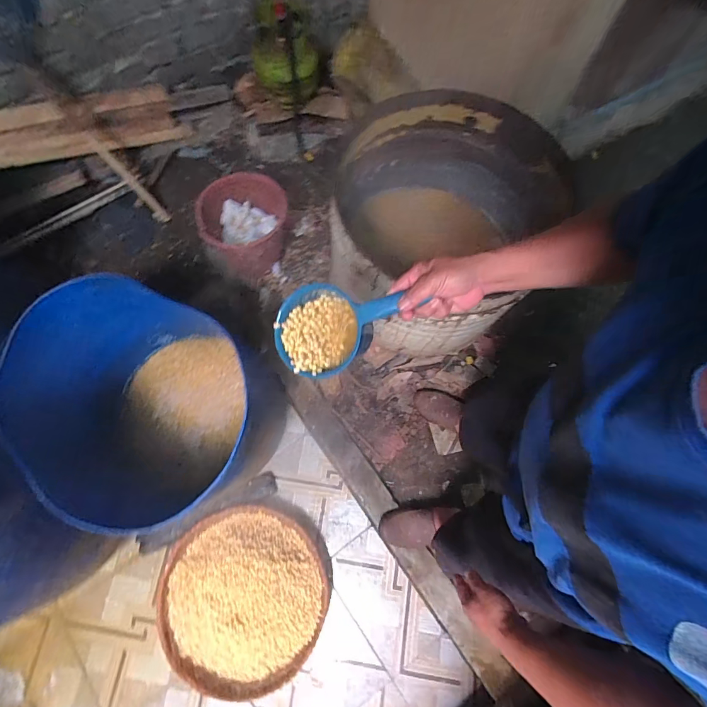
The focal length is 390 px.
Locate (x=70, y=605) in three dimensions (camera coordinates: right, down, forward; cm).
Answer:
(-95.9, 85.6, 131.2)

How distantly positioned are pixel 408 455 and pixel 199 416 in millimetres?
755

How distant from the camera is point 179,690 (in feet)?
4.123

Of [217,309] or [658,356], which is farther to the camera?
[217,309]

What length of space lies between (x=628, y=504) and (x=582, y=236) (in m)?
0.309

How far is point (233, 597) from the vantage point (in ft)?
3.901

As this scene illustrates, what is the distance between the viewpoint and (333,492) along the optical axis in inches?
55.53

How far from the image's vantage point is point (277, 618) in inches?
47.06

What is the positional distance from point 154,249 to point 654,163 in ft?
7.016

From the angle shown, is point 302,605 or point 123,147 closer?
point 302,605

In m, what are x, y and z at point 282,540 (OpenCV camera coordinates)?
(-0.241, 0.636, 1.317)

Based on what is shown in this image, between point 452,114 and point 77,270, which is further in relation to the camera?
point 77,270

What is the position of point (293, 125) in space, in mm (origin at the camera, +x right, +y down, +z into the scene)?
(-244, -935, 1587)

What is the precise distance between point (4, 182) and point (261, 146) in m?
0.922

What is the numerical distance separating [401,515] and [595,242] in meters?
0.996

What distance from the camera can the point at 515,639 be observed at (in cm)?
47.1

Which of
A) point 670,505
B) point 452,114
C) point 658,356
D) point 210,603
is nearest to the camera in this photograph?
point 670,505

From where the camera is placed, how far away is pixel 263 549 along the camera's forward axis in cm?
127.2

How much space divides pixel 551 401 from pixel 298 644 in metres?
1.255

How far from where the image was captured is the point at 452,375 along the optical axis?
55.00 inches

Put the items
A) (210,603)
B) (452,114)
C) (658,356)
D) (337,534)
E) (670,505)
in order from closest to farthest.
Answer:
(670,505) < (658,356) < (452,114) < (210,603) < (337,534)

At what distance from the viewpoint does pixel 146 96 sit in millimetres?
1483

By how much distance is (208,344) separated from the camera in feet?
4.729
